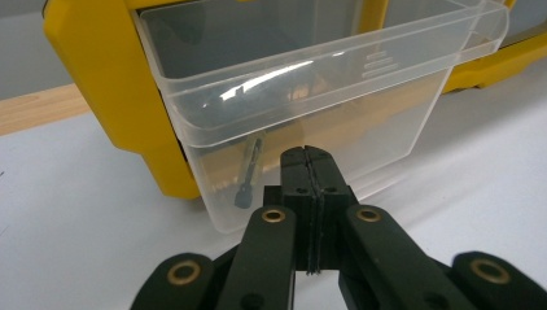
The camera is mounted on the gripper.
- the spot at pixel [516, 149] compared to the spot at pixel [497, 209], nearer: The spot at pixel [497, 209].
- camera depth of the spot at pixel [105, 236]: 15.7 cm.
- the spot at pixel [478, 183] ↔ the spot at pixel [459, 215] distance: 3.2 cm.
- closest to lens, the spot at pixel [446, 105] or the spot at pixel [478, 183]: The spot at pixel [478, 183].
